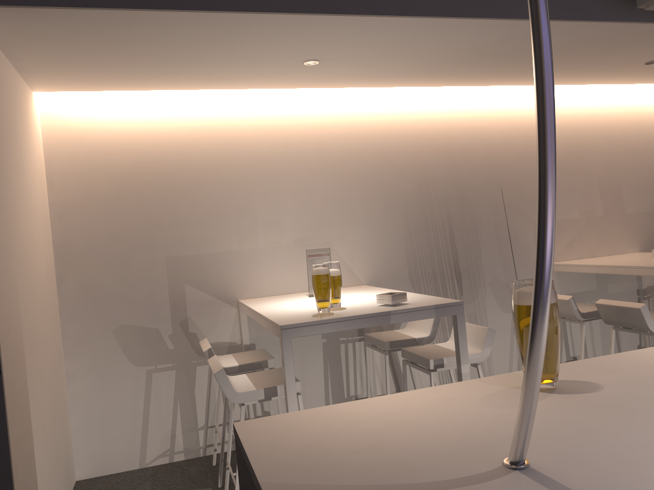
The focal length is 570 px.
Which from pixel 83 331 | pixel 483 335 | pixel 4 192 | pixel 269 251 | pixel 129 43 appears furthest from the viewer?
pixel 269 251

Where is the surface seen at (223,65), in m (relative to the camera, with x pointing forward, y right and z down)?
(3.47, -0.64, -1.10)

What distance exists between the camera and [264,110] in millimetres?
4239

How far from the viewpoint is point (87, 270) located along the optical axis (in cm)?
388

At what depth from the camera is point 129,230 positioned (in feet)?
13.0

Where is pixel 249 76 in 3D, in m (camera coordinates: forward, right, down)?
(3.76, -0.51, -1.12)

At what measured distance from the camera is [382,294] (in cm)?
312

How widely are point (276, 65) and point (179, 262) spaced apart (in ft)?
5.04

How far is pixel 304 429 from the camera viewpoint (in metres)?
1.18

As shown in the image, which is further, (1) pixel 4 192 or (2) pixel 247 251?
(2) pixel 247 251

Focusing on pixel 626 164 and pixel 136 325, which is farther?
pixel 626 164

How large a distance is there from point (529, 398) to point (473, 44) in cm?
311

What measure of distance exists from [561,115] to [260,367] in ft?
11.3

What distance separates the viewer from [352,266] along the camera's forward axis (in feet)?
14.5

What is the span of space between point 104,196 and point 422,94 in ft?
8.45

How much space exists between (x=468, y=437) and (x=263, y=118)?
3519mm

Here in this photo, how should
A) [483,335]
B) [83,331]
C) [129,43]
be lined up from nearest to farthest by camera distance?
[129,43]
[483,335]
[83,331]

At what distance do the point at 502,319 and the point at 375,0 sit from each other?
296 centimetres

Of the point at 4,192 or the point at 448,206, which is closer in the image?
the point at 4,192

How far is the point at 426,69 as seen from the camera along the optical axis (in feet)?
13.0

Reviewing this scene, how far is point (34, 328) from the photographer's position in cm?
305

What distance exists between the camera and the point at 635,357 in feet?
4.95

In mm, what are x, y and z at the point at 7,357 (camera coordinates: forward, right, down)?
(2490, -1405, 496)
